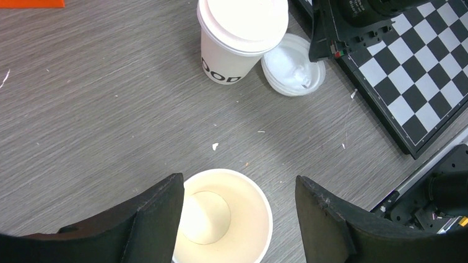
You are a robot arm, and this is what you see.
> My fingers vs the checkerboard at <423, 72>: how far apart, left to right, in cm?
right 28.9 cm
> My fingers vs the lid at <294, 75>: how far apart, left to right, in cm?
right 7.4 cm
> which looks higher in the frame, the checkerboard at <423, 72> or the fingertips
the checkerboard at <423, 72>
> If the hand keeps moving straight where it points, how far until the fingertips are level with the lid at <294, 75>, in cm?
23.4 cm
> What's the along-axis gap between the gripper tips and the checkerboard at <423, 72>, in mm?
283 mm
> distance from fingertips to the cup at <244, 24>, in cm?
16.2 cm
